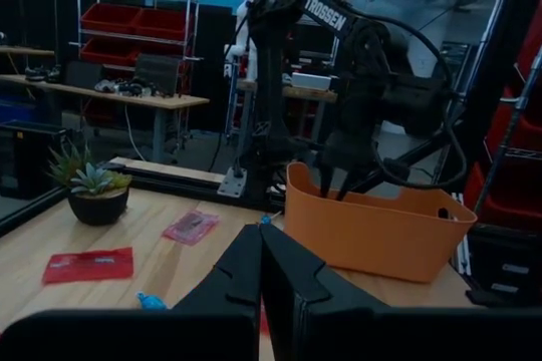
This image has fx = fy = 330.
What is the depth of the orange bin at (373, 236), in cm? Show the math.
Real size ≈ 24.6 cm
Opposite edges: (285, 209), (458, 242)
Apparent size = √((458 - 285)² + (242 - 209)²) = 176 px
Depth = focal length · real size / apparent size = 330 · 24.6 / 176 = 46.1 cm
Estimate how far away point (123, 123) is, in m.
3.248
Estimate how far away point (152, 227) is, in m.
0.569
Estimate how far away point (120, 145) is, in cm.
345.4
